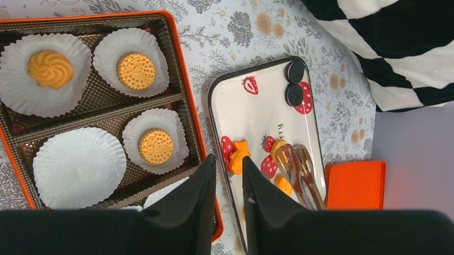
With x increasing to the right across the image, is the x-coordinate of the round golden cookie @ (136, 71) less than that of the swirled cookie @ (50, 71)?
No
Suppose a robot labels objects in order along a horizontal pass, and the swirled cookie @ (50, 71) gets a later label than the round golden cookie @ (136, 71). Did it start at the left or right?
Right
